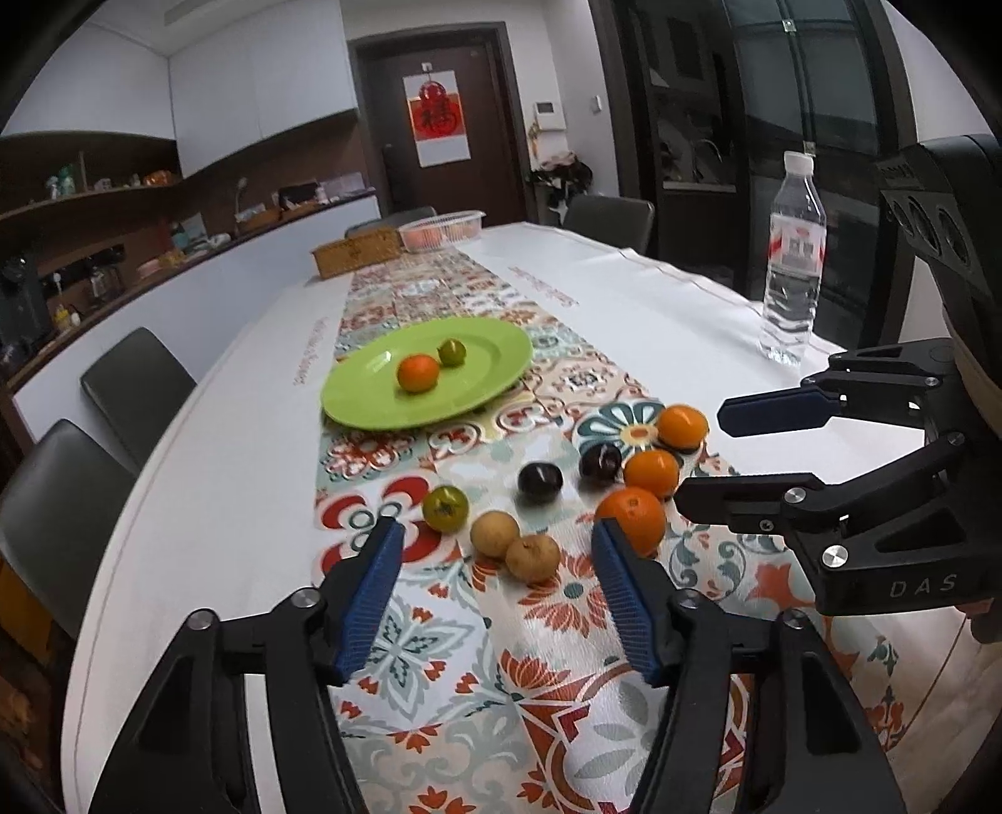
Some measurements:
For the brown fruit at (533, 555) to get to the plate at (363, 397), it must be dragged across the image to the left.
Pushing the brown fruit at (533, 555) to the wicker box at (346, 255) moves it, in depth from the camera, farther
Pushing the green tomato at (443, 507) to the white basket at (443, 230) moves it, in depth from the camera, farther
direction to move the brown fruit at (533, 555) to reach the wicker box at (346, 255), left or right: left
